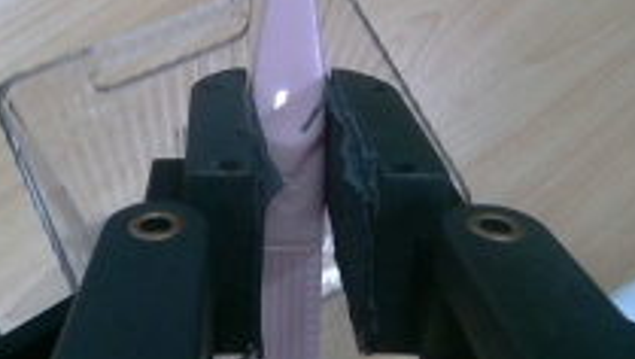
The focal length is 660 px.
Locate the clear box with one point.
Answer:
(59, 138)

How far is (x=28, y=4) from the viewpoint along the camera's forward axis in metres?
0.313

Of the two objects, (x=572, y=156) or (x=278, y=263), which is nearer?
(x=278, y=263)

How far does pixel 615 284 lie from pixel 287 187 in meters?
0.255

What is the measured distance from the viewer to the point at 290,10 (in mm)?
96

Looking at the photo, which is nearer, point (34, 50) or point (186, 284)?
point (186, 284)

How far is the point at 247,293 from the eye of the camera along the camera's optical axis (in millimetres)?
83

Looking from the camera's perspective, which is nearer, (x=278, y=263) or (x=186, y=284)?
(x=186, y=284)

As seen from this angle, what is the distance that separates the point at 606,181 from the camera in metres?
0.329

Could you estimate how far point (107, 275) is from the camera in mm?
66

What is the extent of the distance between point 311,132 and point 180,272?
0.116ft

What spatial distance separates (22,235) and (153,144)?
0.256 feet

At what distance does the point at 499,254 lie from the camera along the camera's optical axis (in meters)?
0.074

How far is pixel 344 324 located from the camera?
280 millimetres

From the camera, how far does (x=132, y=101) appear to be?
21.2cm

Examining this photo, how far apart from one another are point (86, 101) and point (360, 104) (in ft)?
0.423

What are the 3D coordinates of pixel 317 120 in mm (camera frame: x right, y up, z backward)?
(0, 9, -96)

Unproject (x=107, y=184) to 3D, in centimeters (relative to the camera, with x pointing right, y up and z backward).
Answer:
(-8.1, -0.2, -24.8)

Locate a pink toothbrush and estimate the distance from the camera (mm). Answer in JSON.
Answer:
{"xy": [287, 77], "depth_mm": 94}
